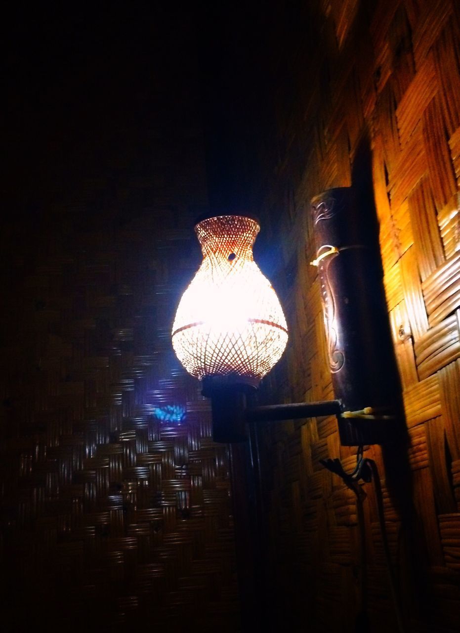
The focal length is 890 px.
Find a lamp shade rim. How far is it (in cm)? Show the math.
Pixel: (226, 215)
Endpoints: (195, 219), (256, 216)
Size in pixels = sqrt((256 - 195)^2 + (219 - 216)^2) = 61 px
True size: about 8.5 cm
Depth = focal length * true size / size in pixels = 890 * 8.5 / 61 = 124.0 cm
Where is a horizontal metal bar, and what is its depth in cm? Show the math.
Pixel: (292, 410)
Endpoints: (245, 415), (339, 406)
Size in pixels = sqrt((339 - 245)^2 + (415 - 406)^2) = 94 px
True size: about 11.7 cm
Depth = focal length * true size / size in pixels = 890 * 11.7 / 94 = 110.8 cm
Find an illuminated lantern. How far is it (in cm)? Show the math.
Pixel: (229, 307)
Endpoints: (227, 215), (230, 379)
Size in pixels = sqrt((230 - 227)^2 + (379 - 215)^2) = 164 px
True size: about 21.1 cm
Depth = focal length * true size / size in pixels = 890 * 21.1 / 164 = 114.5 cm
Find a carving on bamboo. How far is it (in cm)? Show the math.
Pixel: (330, 314)
Endpoints: (322, 247), (335, 372)
Size in pixels = sqrt((335 - 322)^2 + (372 - 247)^2) = 126 px
True size: about 16.0 cm
Depth = focal length * true size / size in pixels = 890 * 16.0 / 126 = 113.0 cm
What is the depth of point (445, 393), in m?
0.97
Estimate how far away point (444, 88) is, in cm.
98.8
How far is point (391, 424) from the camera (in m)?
1.08
